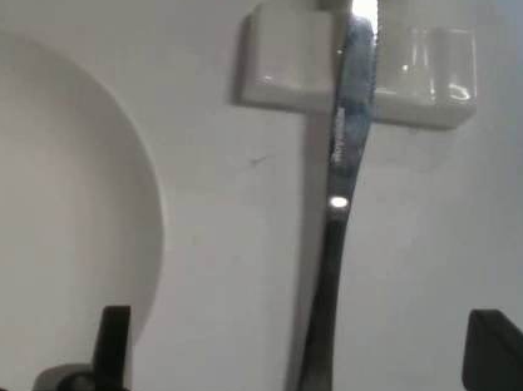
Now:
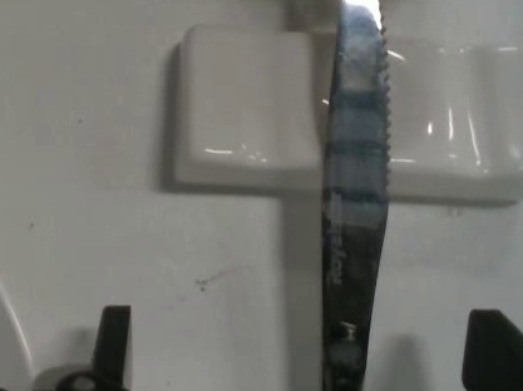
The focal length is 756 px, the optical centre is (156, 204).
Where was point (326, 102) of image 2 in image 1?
[340, 52]
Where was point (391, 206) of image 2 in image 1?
[374, 124]
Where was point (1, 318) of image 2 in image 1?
[141, 164]
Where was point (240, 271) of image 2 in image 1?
[278, 157]
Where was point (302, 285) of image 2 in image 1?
[316, 168]
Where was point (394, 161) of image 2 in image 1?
[378, 91]
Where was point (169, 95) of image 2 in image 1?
[241, 46]
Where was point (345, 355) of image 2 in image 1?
[339, 208]
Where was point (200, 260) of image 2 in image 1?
[253, 148]
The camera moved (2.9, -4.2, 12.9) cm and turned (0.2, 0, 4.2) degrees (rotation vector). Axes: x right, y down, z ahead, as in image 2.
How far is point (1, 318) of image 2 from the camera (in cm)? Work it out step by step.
Same point in image 1: (141, 164)
Lens distortion: small
With the camera's turn undone = (141, 164) rotated by (-0.2, 0, -4.2) degrees = (138, 168)
Shift in y = 168 - 318 = -150 px
Pixels from centre = 168 - 204 = -36 px
Depth = (focal length · move down - pixels from centre · move ahead) / shift = (756 · (-4.2) - (-36) · 12.9) / (-150) = (-3175.2 - (-464.4)) / (-150) = -2710.8 / (-150) = 18.1 cm
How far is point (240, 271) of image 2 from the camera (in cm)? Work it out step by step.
Same point in image 1: (278, 157)
Lens distortion: small
With the camera's turn undone = (278, 157) rotated by (-0.2, 0, -4.2) degrees = (274, 151)
Shift in y = 151 - 271 = -120 px
Pixels from centre = 151 - 204 = -53 px
Depth = (focal length · move down - pixels from centre · move ahead) / shift = (756 · (-4.2) - (-53) · 12.9) / (-120) = (-3175.2 - (-683.7)) / (-120) = -2491.5 / (-120) = 20.8 cm
